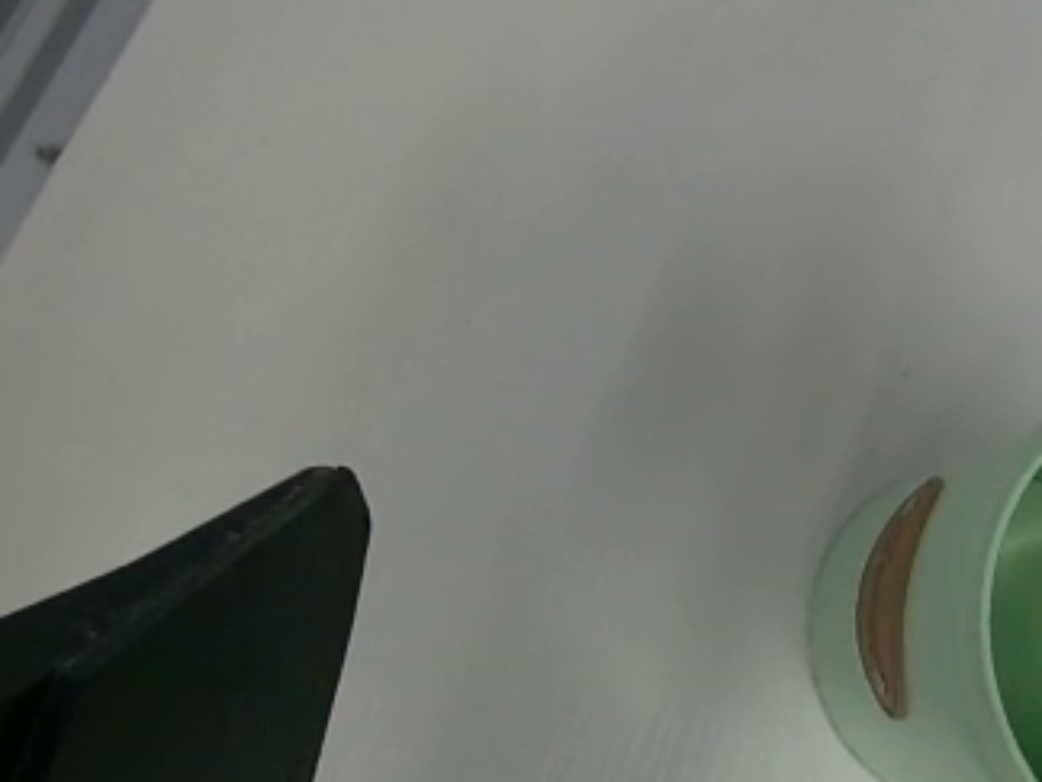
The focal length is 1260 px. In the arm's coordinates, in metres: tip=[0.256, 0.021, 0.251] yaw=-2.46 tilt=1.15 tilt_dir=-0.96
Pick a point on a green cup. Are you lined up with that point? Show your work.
Green cup: pixel (956, 648)
Where the gripper would land if lowered vertically: (605, 615)
Offset right in the image ≈ 0.062 m
Offset up in the image ≈ -0.014 m
Image right, in the arm's axes = (cos(yaw), sin(yaw)) = (cos(-2.46), sin(-2.46)) = (-0.777, -0.630)
Image up, in the arm's axes = (-sin(yaw), cos(yaw)) = (0.630, -0.777)
Move = offset right * image right + offset up * image up = 0.062 * (-0.777, -0.630) + (-0.014) * (0.630, -0.777) = (-0.057, -0.028) m
Goal = tip + move = (0.256, 0.021) + (-0.057, -0.028) = (0.199, -0.007) m
Distance to move = sqrt((-0.057)^2 + (-0.028)^2) = 0.064 m
Lined up (within 0.02 m)? 0.064 >= 0.02, so no
